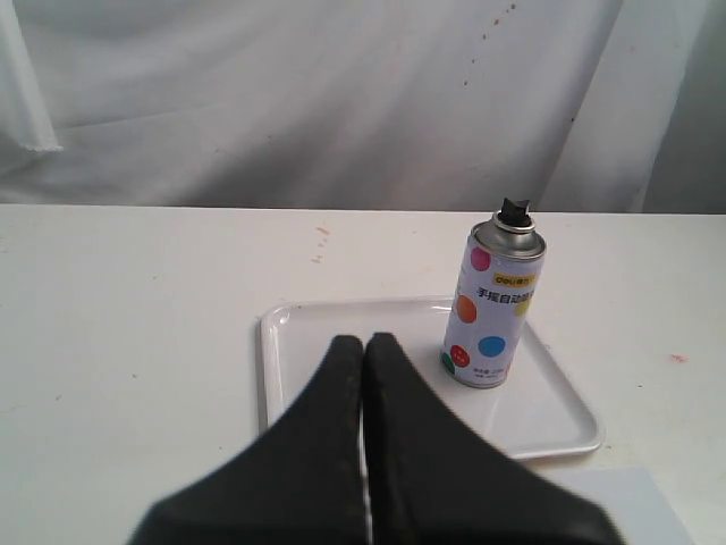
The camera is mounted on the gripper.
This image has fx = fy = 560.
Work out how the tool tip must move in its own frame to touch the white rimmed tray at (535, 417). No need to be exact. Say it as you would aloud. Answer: right by fourteen centimetres, down by twenty-two centimetres, forward by twenty-eight centimetres
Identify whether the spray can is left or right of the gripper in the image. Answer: right
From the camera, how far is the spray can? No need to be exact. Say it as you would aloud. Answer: forty-two centimetres
